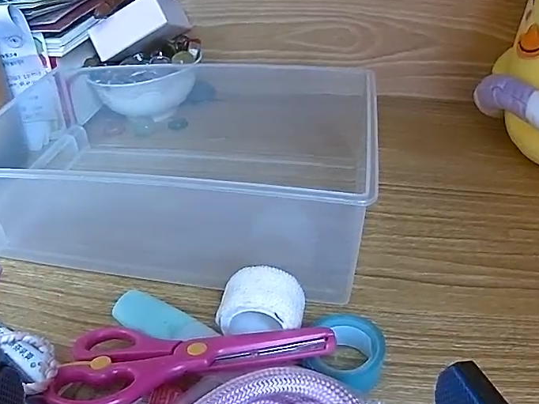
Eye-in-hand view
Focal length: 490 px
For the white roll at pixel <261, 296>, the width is 0.039m.
